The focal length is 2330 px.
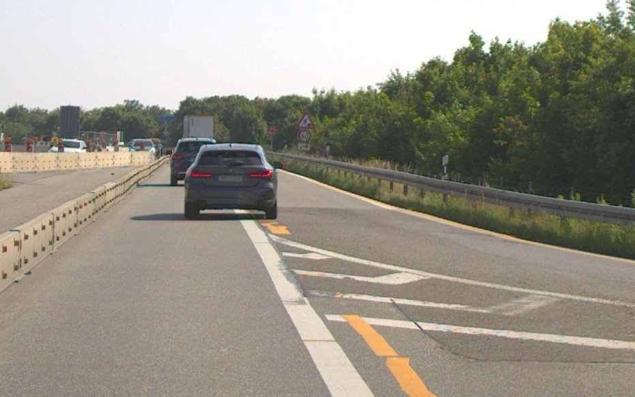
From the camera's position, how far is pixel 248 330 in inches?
720

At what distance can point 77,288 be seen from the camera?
2309 centimetres

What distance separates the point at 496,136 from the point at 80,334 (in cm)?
6038

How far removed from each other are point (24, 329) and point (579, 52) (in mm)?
47832

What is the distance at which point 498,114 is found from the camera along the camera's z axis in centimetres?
7725

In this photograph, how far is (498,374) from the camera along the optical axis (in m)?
15.0

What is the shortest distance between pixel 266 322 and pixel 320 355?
9.46 ft

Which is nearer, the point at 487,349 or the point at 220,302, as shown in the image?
the point at 487,349

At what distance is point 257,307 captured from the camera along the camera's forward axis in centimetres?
2073

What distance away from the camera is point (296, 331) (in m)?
18.4

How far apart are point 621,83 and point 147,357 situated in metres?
45.5

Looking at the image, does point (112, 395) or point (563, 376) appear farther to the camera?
point (563, 376)

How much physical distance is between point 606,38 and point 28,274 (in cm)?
4424

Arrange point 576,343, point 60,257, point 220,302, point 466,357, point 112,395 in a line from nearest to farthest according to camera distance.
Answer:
point 112,395 → point 466,357 → point 576,343 → point 220,302 → point 60,257

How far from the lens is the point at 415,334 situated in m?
18.0

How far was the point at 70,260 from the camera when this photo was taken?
1111 inches

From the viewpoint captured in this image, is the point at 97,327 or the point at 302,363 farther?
the point at 97,327

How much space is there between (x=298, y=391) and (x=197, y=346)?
3043mm

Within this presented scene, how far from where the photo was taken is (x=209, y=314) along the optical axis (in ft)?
65.1

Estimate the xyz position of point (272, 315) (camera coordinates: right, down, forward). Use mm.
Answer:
(-388, 991, 19948)

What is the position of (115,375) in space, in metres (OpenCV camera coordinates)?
(-1.28, 1.11, 14.70)

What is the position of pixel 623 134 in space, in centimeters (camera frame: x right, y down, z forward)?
(721, -151, 5529)

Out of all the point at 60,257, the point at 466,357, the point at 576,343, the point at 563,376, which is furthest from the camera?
the point at 60,257
